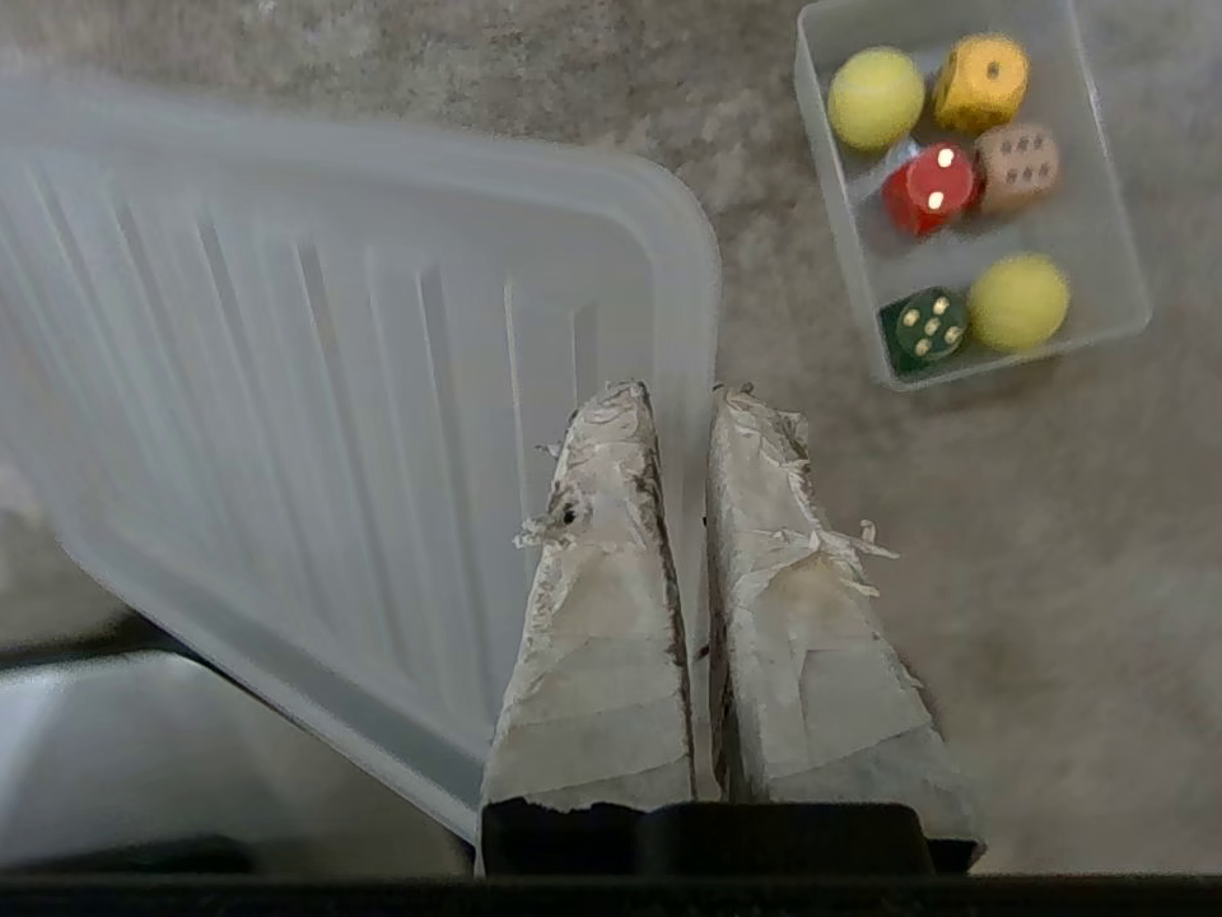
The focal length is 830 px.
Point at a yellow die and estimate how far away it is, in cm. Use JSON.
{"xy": [980, 87], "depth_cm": 56.7}
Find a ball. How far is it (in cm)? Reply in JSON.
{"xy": [878, 91], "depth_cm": 56.4}
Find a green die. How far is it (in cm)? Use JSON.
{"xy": [924, 320], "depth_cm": 57.3}
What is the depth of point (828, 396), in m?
0.630
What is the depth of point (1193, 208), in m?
0.620
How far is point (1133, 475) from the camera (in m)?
0.624
